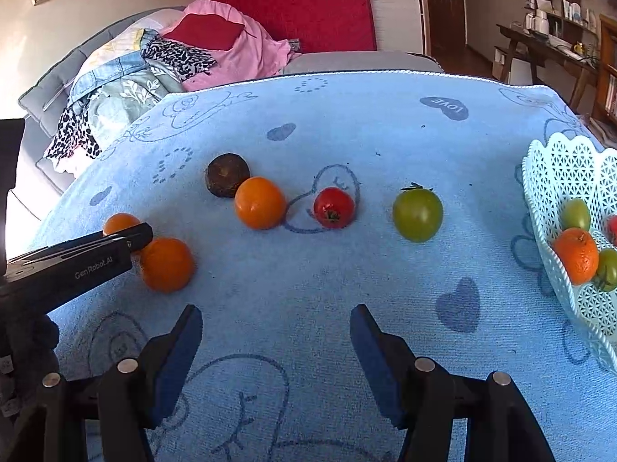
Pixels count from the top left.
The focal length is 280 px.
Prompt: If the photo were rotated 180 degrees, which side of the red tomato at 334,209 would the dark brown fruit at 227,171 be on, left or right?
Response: right

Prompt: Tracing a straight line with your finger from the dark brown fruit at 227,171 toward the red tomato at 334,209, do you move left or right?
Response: right

